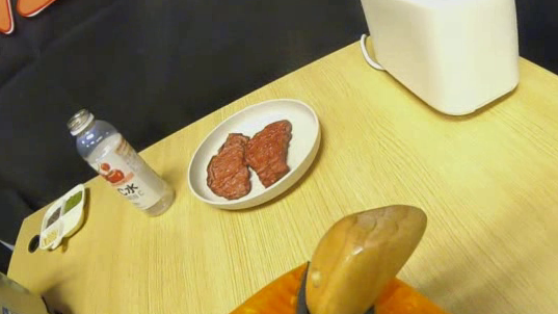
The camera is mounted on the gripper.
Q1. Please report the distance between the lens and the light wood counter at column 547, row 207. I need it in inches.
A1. 8.4 in.

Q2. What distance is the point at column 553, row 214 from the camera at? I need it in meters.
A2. 0.206 m.

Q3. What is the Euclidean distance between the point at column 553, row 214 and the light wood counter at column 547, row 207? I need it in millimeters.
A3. 10 mm.

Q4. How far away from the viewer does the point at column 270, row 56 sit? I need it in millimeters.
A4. 599 mm.

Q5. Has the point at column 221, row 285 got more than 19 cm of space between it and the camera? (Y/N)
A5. Y.

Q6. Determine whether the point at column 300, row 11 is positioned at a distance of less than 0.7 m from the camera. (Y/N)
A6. Y.

